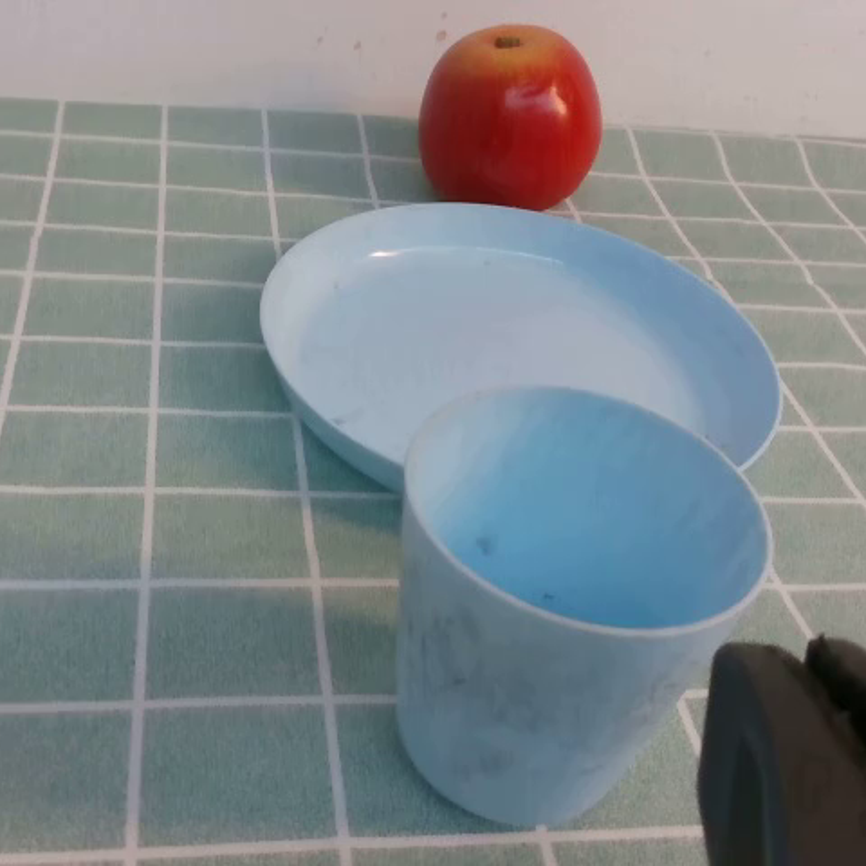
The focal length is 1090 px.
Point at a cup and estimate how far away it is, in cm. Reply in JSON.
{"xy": [578, 596], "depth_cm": 29.4}
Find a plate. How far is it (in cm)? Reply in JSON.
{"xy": [520, 316], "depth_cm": 44.3}
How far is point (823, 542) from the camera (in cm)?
36.9
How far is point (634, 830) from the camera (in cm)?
27.3
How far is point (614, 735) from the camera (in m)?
0.238
